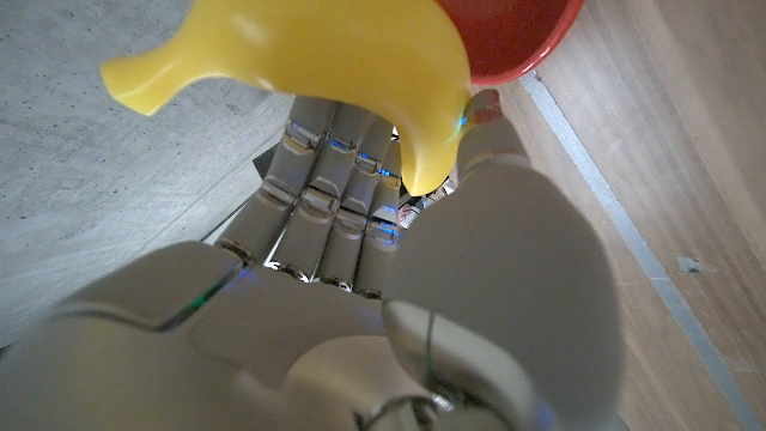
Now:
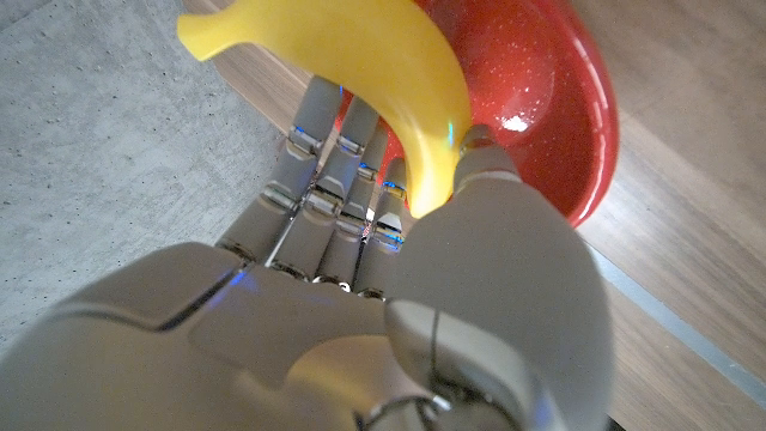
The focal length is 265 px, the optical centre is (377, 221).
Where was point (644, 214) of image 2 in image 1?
[617, 84]
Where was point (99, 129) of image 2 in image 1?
out of view
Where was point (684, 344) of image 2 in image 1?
[613, 226]
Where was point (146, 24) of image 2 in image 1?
out of view
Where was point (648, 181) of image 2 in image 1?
[629, 44]
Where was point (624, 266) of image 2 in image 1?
[589, 145]
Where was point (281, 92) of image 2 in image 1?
out of view
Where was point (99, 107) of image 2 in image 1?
out of view
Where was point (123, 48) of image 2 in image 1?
out of view
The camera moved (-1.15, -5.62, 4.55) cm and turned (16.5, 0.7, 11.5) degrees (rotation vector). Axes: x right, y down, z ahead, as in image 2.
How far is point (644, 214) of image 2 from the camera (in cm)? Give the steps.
In image 1: (617, 84)
Lens distortion: small, but non-square pixels can throw off triangulation
Estimated depth ≈ 15.1 cm
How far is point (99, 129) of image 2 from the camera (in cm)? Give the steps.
In image 1: out of view, so can't triangulate
Estimated depth ≈ 36.4 cm
